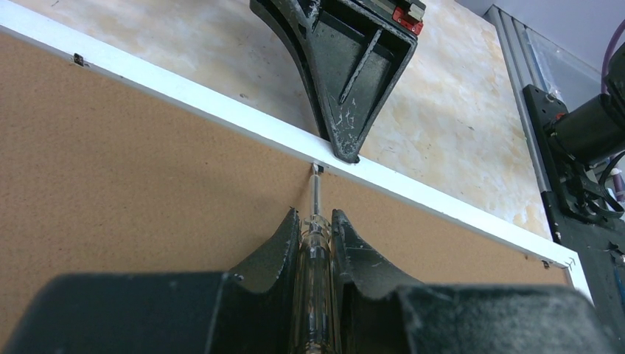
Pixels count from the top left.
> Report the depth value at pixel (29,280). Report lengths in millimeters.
118 millimetres
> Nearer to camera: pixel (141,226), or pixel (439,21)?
pixel (141,226)
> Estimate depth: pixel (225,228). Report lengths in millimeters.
155 millimetres
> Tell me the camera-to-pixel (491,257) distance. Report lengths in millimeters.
221 millimetres
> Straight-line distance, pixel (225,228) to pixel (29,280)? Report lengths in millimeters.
74 millimetres
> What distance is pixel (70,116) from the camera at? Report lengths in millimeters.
151 millimetres
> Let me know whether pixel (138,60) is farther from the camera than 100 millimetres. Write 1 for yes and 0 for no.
1
